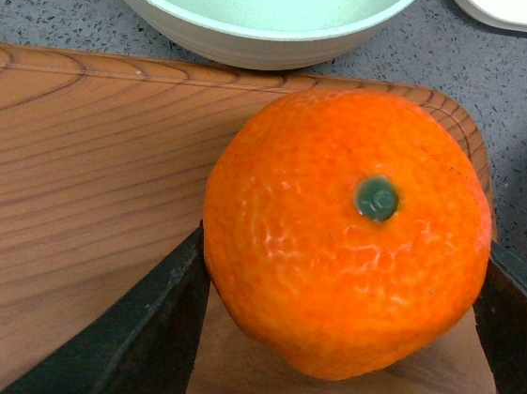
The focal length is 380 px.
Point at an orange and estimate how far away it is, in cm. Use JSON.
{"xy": [345, 290], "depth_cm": 6.7}
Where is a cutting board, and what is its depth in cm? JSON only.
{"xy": [114, 140], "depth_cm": 13.7}
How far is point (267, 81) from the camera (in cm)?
15.4
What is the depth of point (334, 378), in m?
0.08
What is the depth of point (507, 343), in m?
0.08
